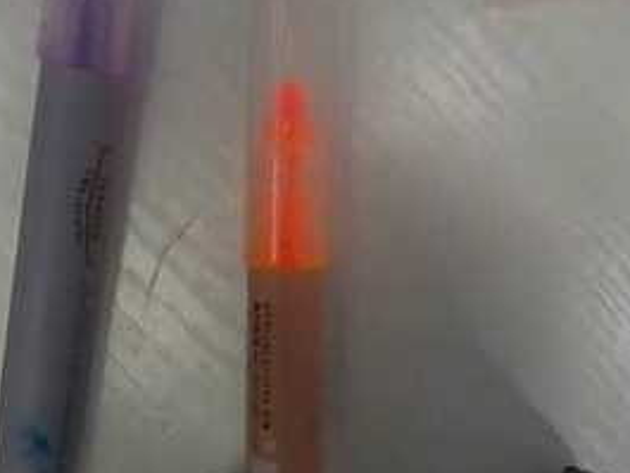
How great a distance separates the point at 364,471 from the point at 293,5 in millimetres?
69

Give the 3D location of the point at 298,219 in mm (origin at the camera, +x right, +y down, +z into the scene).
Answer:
(-2, -2, 141)

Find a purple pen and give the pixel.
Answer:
[86,203]

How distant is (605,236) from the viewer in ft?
0.45

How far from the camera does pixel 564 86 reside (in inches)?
5.33

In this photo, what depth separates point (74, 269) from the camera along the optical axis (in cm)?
14.4

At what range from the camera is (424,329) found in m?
0.14

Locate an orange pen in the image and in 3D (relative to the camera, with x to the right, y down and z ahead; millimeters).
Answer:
[281,395], at (-5, 24, 140)

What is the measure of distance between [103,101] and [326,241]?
37 millimetres

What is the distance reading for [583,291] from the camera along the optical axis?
0.14m

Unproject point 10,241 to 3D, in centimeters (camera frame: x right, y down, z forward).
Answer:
(-4.5, 0.1, 14.9)

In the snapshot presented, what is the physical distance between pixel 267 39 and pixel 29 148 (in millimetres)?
38

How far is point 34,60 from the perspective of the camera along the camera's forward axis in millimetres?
147

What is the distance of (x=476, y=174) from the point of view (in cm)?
13.8

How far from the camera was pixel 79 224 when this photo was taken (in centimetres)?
14.3

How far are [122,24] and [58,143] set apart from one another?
0.063 feet
